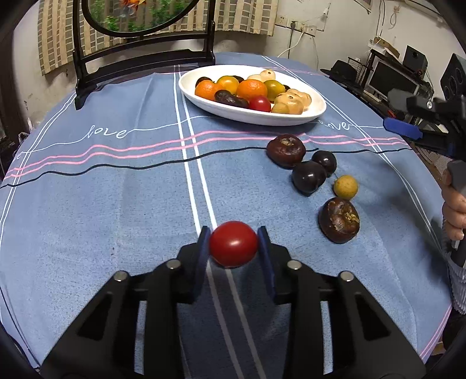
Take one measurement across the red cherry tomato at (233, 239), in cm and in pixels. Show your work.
Physical size ≈ 3.1 cm
Endpoints: (233, 220), (233, 268)
Size in the image = 268 - 220 = 48 px
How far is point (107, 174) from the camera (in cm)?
15.1
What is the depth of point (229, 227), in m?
0.113
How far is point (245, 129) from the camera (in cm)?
22.5
